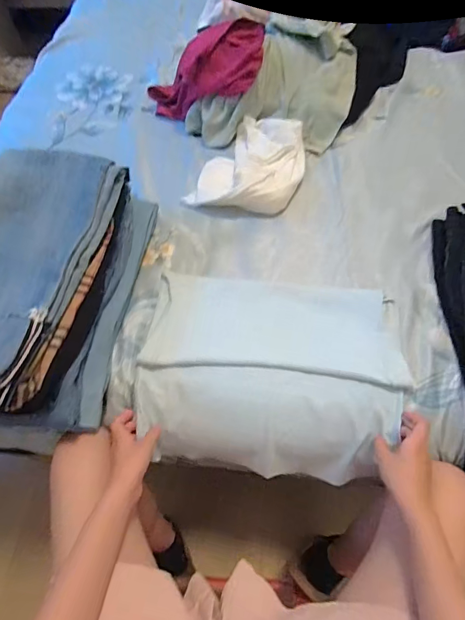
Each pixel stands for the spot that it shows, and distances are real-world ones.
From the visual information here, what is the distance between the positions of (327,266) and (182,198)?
1.105ft

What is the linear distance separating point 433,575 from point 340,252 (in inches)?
19.83

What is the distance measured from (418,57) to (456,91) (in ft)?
0.522

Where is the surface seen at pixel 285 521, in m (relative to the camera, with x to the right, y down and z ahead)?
(0.123, 0.495, 0.889)

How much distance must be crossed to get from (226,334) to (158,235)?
26.1 cm

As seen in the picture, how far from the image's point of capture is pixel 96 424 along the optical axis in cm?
54.9

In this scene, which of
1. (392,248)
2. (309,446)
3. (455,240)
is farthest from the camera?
(392,248)

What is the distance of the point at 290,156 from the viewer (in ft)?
2.697

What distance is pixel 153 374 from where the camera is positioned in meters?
0.594

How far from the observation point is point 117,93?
1.025m

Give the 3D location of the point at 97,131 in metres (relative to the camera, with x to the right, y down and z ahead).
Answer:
(-0.324, -0.426, 0.910)

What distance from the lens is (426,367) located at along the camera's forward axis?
22.86 inches

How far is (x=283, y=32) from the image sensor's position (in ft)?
2.760

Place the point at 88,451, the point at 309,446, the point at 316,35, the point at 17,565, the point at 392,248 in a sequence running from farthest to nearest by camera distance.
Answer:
the point at 17,565, the point at 316,35, the point at 392,248, the point at 309,446, the point at 88,451

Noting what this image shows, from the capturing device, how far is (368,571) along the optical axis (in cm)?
47.3

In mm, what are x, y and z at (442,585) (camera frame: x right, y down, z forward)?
(212, 278, 383)

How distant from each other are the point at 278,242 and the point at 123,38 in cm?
91.9

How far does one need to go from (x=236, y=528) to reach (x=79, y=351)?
0.631 metres

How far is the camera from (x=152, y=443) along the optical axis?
0.528 metres

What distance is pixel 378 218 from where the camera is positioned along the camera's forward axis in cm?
75.0

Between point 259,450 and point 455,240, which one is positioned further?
point 455,240

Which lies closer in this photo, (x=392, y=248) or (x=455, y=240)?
(x=455, y=240)

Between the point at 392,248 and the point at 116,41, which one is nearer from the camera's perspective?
the point at 392,248
